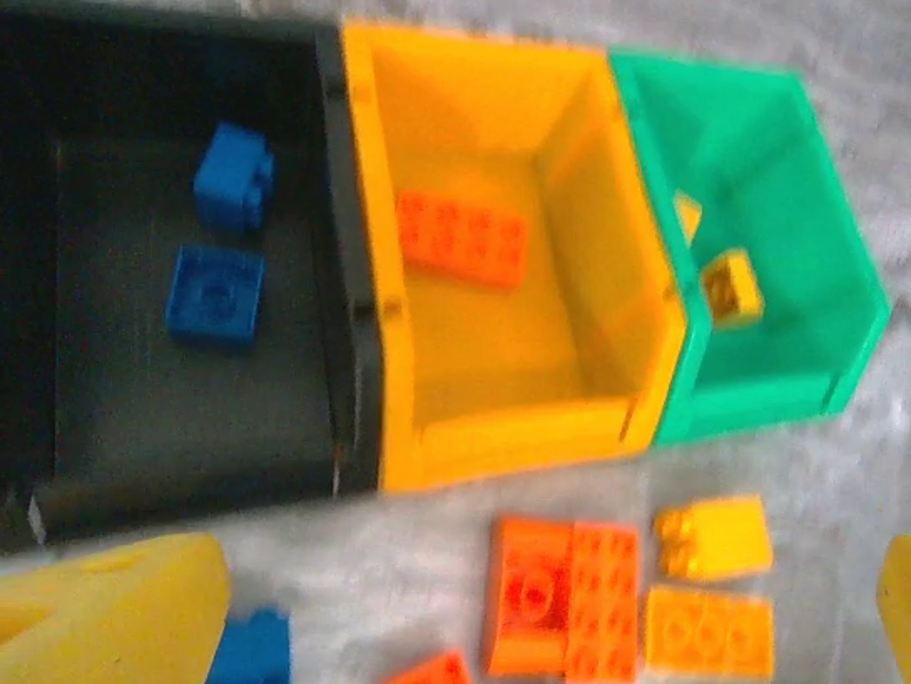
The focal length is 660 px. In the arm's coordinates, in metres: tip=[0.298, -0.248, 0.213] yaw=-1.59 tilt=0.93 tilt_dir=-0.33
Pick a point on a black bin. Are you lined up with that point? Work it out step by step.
Black bin: at (151, 408)
Going straight down, the gripper lands at: (365, 598)
Gap right in the image ≈ -0.090 m
Gap up in the image ≈ 0.067 m
Image right, in the arm's axes = (cos(yaw), sin(yaw)) = (cos(-1.59), sin(-1.59)) = (-0.019, -1.000)
Image up, in the arm's axes = (-sin(yaw), cos(yaw)) = (1.000, -0.019)
Move = gap right × image right + gap up × image up = -0.090 × (-0.019, -1.000) + 0.067 × (1.000, -0.019) = (0.069, 0.089) m
New position = tip + move = (0.298, -0.248) + (0.069, 0.089) = (0.367, -0.159) m
Distance to move = √(0.069² + 0.089²) = 0.113 m
Lined up (within 0.02 m)? 0.113 ≥ 0.02, so no
